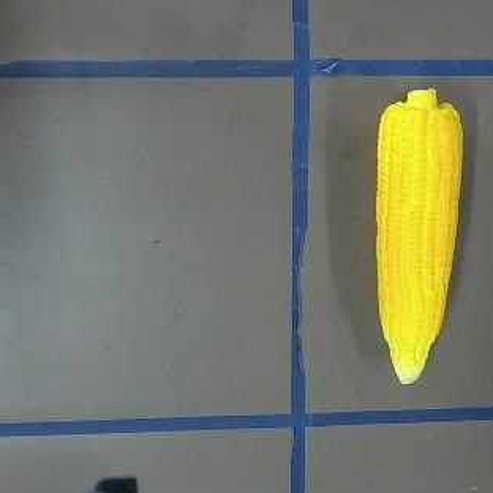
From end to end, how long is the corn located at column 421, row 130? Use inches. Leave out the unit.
7.3
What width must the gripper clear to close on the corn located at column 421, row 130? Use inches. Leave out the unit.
1.8
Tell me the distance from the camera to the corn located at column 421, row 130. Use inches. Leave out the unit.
16.6
